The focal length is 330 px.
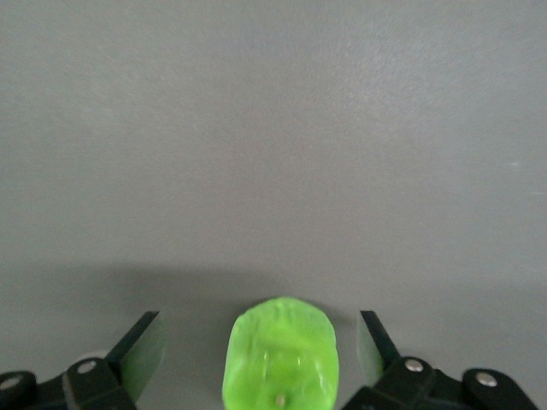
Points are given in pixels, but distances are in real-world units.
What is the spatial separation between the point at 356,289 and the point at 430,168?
100 mm

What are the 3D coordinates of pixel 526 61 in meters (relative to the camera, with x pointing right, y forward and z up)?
(0.171, 0.223, 0.098)

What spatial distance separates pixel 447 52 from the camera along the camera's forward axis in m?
0.224

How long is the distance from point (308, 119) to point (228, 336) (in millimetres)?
167

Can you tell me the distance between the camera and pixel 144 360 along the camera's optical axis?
5.21 inches

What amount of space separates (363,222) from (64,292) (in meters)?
0.224

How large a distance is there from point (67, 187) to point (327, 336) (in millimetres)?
206

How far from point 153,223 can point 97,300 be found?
72 millimetres

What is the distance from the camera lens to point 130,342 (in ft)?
0.406

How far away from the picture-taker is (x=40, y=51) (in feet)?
0.751

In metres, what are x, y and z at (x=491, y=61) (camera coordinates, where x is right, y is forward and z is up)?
(0.147, 0.223, 0.099)

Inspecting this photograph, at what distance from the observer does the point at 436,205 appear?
0.232 m

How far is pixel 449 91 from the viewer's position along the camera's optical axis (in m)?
0.226

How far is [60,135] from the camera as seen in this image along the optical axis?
0.765ft

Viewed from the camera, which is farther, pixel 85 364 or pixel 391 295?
pixel 391 295

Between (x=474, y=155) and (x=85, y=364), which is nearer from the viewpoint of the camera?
(x=85, y=364)

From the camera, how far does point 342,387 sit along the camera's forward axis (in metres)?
0.243

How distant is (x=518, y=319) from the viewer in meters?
0.236

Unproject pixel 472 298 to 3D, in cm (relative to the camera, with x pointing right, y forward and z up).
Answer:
(14.1, 23.6, -6.6)

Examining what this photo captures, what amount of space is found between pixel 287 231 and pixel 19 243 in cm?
19.6

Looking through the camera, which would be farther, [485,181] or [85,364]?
[485,181]
